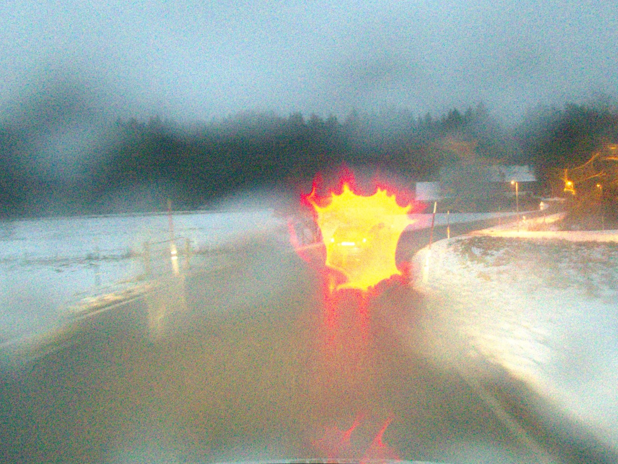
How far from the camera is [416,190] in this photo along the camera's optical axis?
58.9 feet

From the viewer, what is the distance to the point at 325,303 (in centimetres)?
1304

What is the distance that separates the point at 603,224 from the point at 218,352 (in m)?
74.1

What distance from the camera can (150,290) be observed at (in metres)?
15.0

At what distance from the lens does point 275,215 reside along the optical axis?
68.0 meters

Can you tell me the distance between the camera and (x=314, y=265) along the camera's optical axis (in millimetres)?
23971

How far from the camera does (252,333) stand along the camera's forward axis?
910cm

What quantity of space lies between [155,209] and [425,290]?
325 inches

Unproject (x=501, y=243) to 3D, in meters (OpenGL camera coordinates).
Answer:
(11.74, -0.69, -38.10)

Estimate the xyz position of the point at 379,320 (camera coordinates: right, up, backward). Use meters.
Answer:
(1.19, -1.42, -10.54)

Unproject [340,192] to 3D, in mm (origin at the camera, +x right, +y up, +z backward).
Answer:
(3356, 4079, -67445)

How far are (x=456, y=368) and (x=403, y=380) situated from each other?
1022 mm

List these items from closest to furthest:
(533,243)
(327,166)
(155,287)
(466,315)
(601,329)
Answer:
(601,329) → (466,315) → (155,287) → (533,243) → (327,166)

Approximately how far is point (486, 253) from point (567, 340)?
20286mm

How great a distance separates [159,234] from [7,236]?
208 feet

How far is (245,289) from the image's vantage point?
1542 centimetres

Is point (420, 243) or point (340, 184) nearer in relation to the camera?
point (420, 243)

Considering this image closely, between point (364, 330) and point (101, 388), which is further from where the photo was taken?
point (364, 330)

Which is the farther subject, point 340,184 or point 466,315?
point 340,184

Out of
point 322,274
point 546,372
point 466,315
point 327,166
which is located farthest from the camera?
point 327,166

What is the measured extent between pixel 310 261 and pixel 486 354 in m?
16.2

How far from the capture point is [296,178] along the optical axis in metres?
67.7

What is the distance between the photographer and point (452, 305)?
1261 cm
